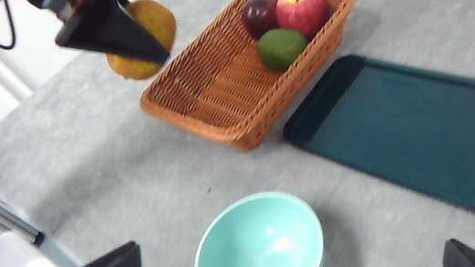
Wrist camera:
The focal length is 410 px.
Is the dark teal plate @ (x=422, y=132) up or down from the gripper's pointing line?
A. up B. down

B

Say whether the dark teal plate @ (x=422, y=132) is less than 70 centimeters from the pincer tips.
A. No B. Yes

B

